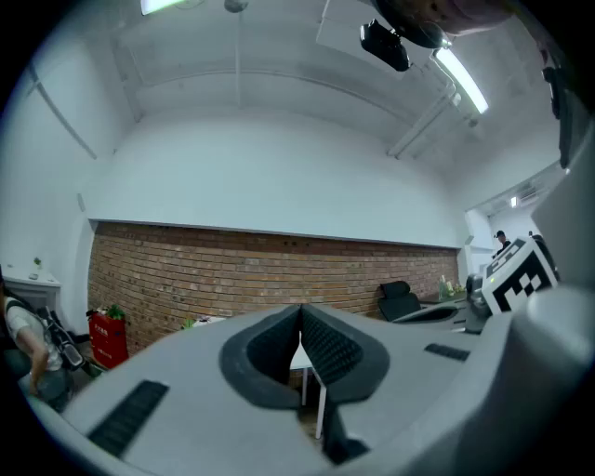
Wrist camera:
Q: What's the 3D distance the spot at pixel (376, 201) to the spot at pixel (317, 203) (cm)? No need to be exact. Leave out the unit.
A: 69
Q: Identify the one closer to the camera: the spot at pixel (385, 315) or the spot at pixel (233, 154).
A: spot at pixel (385, 315)
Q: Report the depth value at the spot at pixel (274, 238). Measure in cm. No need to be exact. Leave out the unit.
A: 115
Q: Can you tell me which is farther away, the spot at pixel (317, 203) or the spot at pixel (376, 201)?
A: spot at pixel (376, 201)
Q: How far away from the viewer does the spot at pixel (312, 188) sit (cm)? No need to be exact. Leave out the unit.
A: 119
